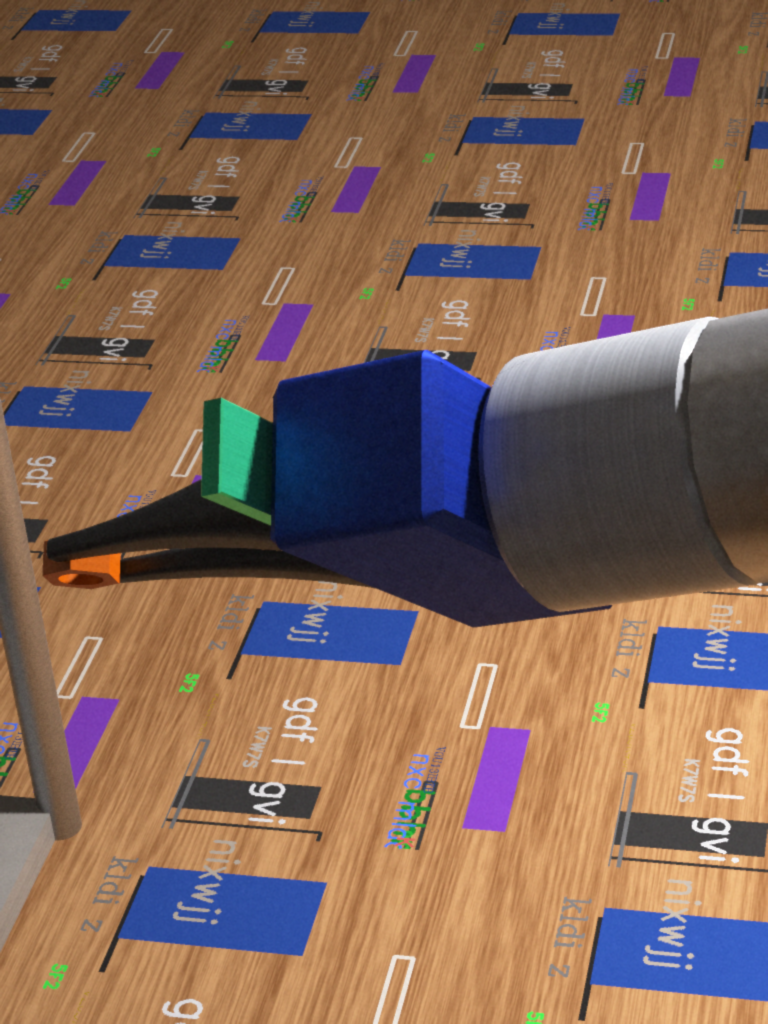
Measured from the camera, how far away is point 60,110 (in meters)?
1.675

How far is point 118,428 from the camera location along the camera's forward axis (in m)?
1.289

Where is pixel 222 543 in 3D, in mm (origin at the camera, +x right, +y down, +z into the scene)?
(-42, 8, 600)

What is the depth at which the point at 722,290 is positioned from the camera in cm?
137.1

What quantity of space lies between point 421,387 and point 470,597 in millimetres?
78

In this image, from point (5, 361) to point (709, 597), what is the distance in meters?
0.474

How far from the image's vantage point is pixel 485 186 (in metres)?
1.515

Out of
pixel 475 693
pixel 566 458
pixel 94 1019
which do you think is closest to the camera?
pixel 566 458

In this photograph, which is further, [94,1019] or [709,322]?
[94,1019]

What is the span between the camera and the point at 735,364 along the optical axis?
0.522 metres

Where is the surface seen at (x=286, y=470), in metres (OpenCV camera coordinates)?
(-0.023, -0.010, 0.557)

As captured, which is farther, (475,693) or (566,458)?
(475,693)

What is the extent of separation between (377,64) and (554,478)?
3.967ft

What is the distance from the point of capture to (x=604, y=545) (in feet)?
1.767

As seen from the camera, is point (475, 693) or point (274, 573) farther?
point (475, 693)

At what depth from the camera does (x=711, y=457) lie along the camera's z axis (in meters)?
0.519

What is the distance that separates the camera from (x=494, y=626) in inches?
43.55

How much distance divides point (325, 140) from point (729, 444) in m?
1.112

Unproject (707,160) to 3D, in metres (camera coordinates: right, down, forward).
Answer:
(0.213, -0.232, 1.523)

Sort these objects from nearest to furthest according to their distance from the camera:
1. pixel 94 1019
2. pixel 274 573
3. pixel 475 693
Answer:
pixel 274 573, pixel 94 1019, pixel 475 693

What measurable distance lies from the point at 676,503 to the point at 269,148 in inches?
43.48

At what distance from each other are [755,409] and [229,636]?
627 millimetres

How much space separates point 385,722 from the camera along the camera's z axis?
1.051m
